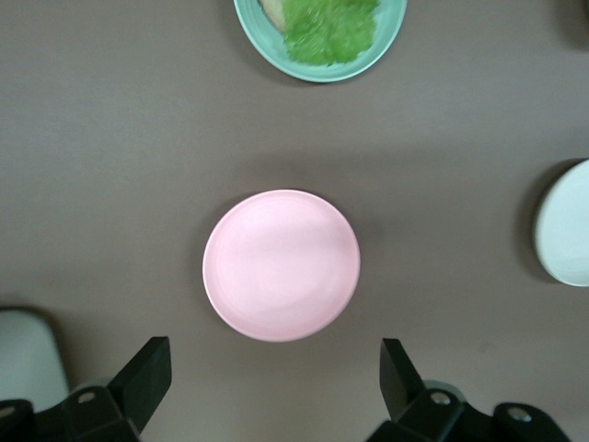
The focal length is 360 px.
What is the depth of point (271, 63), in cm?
42.4
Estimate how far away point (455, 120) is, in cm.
48.0
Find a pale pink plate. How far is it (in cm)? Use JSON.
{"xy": [281, 265], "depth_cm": 47.2}
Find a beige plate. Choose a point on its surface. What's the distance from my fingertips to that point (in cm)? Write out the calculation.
Where the fingertips would meet: pixel (274, 359), depth ≈ 16.4 cm
Beige plate: pixel (566, 224), depth ≈ 53.4 cm
Forward = object depth - fingertip depth = 53.4 - 16.4 = 37.0 cm
Right of the fingertips ≈ 41.7 cm
Down from the fingertips ≈ -6.3 cm
Total distance = √(forward² + right² + down²) = √(37.0² + 41.7² + (-6.3)²) = 56.1 cm
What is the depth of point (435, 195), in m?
0.498
